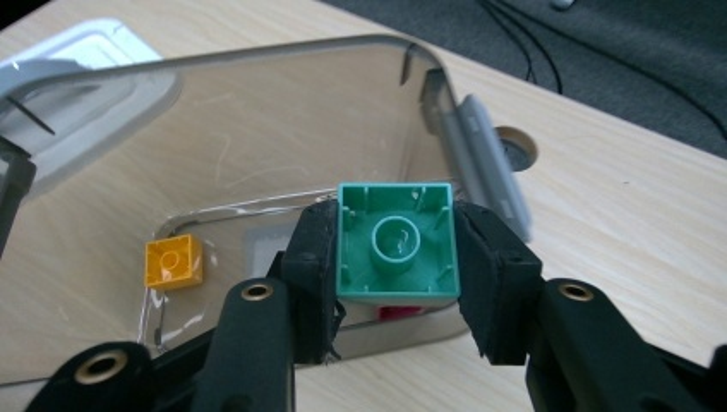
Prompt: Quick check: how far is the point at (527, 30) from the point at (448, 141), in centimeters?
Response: about 142 centimetres

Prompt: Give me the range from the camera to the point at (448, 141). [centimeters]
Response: about 18 centimetres

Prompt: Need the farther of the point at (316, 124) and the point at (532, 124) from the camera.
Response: the point at (532, 124)

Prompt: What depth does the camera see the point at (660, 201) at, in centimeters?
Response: about 30 centimetres

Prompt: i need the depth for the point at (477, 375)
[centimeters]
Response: about 24 centimetres

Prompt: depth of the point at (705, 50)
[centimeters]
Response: about 126 centimetres

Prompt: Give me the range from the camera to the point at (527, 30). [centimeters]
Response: about 134 centimetres

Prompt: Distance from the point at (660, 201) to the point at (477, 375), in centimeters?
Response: about 21 centimetres

